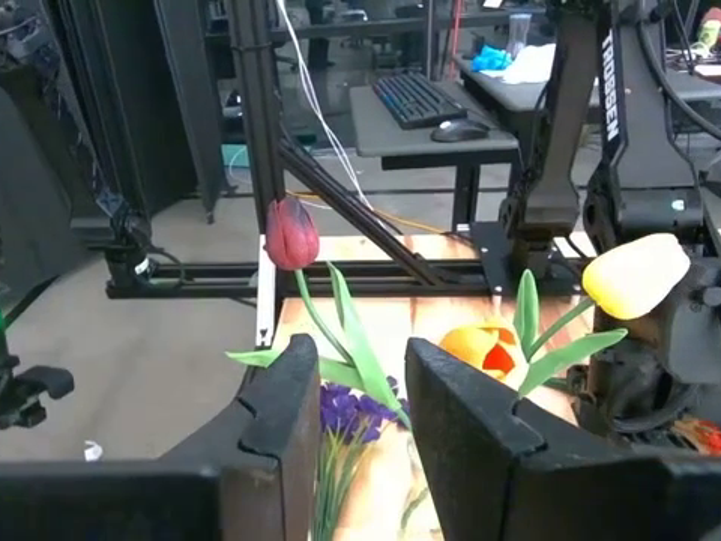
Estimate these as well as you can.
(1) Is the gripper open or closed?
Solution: It's open.
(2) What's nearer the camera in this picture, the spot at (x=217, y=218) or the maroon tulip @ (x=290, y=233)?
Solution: The maroon tulip @ (x=290, y=233), I think.
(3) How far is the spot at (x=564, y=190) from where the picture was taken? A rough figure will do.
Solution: Estimated at 61 cm.
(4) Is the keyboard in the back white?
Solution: No, it's black.
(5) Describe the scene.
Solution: Two dark gripper fingers reach over a light wooden surface with artificial-looking flowers, including dark red, orange and pale yellow tulips and some purple blooms. Black metal framing and a robot arm stand around the surface. Behind them are a gray floor and desks with a keyboard and mouse.
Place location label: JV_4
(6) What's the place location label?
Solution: JV_4
